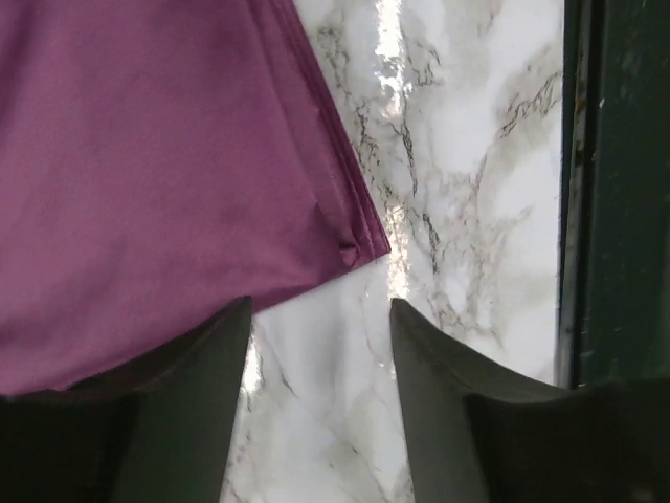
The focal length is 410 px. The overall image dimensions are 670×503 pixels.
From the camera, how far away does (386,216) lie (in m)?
0.198

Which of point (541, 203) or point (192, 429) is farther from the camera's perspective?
point (541, 203)

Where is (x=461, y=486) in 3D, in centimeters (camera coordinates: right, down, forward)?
(2.1, 3.9, 6.9)

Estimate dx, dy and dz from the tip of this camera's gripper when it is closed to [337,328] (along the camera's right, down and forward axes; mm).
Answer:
(6, 17, 55)

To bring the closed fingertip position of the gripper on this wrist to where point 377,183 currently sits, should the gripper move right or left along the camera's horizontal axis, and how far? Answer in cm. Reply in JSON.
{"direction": "right", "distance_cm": 2.5}

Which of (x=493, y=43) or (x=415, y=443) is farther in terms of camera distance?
(x=493, y=43)

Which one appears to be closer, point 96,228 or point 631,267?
point 96,228

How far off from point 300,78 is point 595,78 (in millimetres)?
145

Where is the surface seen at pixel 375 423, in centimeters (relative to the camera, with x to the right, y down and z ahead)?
(2.0, 8.8, 21.4)

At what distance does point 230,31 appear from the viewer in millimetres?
177

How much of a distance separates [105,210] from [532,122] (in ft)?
0.673

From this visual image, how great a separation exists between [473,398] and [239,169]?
0.504 ft

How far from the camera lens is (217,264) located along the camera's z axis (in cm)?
19.2

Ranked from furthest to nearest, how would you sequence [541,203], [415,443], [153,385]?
[541,203] → [415,443] → [153,385]

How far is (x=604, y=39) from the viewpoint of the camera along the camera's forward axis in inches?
7.79

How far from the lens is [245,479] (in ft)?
0.690

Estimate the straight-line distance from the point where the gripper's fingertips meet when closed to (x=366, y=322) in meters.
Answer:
0.061

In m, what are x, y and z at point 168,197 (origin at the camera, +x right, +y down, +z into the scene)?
(-0.077, -0.027, 0.185)

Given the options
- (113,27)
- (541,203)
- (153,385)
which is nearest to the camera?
(153,385)

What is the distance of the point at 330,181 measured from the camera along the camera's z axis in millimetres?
191

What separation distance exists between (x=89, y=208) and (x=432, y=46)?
0.566ft

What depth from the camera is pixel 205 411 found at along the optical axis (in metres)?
0.095

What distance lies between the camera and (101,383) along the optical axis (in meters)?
0.075

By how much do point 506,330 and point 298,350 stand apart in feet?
0.356

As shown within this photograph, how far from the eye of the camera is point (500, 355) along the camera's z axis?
0.216m

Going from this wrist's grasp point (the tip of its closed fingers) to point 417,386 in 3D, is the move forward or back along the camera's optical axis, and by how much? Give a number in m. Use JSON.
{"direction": "back", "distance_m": 0.050}

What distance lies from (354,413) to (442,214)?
0.111 m
